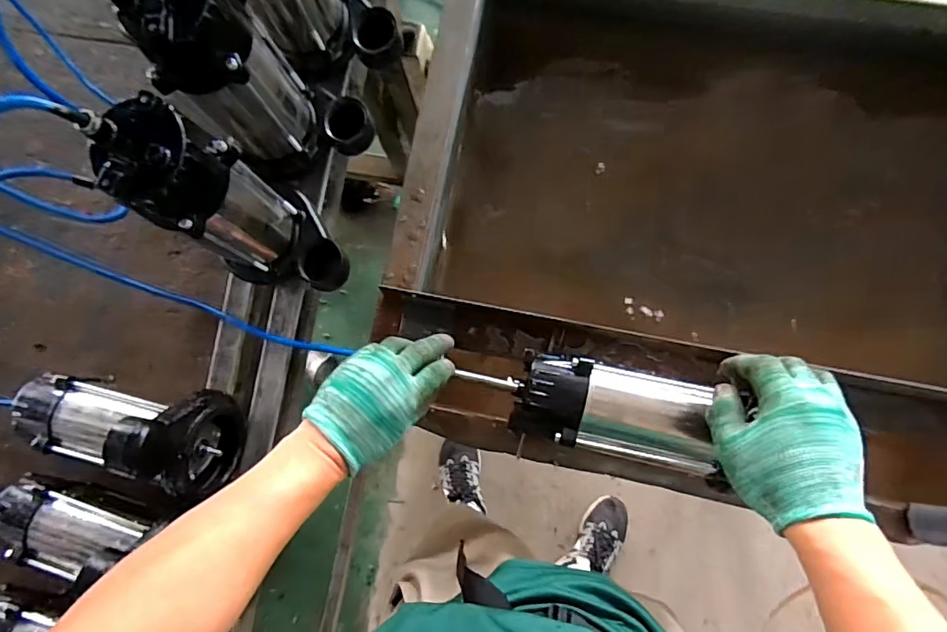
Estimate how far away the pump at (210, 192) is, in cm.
53.4
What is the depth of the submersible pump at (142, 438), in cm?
58.3
